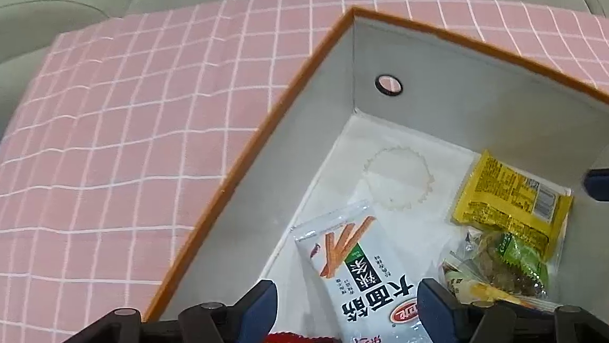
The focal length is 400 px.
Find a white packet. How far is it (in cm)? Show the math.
Position in the image: (369, 288)
Edge pixels: (332, 303), (406, 272)
Size in pixels = sqrt((406 - 332)^2 + (303 - 272)^2) = 80 px
Actual size ≈ 4.8 cm
Depth = focal length * actual size / size in pixels = 400 * 4.8 / 80 = 24.0 cm
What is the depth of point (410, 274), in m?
0.281
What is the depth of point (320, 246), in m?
0.273
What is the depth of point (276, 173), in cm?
24.0
